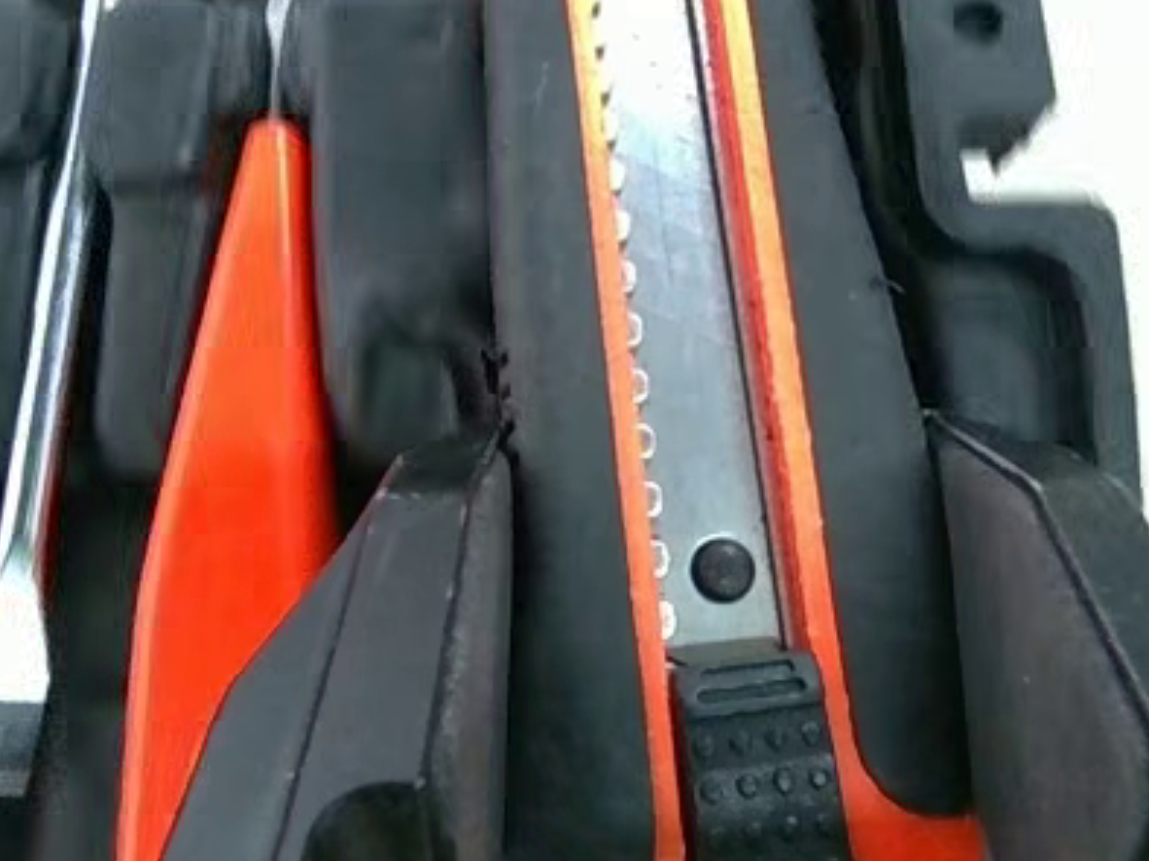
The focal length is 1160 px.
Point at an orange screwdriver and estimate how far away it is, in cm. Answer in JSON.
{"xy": [249, 526], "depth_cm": 10.0}
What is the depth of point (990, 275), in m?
0.104
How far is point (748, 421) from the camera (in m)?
0.094
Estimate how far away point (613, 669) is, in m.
0.081
